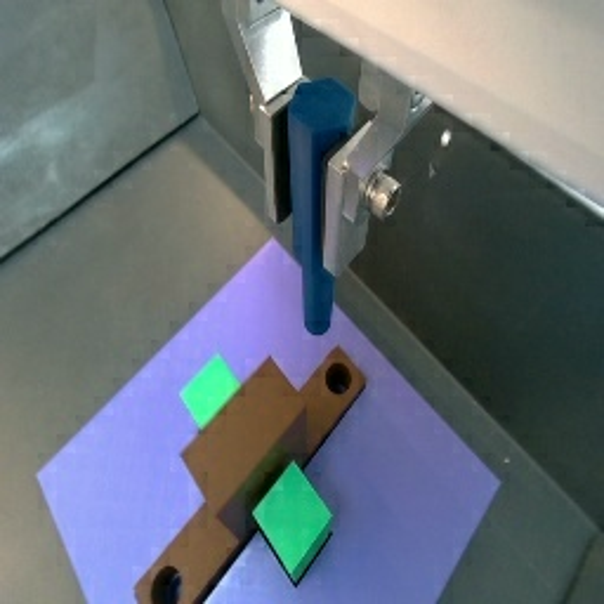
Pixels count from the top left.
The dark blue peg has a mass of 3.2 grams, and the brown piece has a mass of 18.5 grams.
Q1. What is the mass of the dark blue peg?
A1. The dark blue peg has a mass of 3.2 grams.

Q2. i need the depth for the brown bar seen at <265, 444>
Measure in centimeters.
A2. It's roughly 18.4 cm from the lens.

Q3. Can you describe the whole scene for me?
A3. Two metal gripper jaws hold a dark blue rod pointing downward. Below it, a brown piece with a hole near each end lies on a purple surface, with a green block on either side of its raised middle. Plain grey surfaces and walls surround everything.

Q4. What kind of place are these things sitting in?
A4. They are on a flat purple sheet or board inside a grey, bin-like enclosure.

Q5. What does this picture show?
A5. A metal gripper holds a dark blue peg above a brown piece with holes and two green blocks on a purple surface.

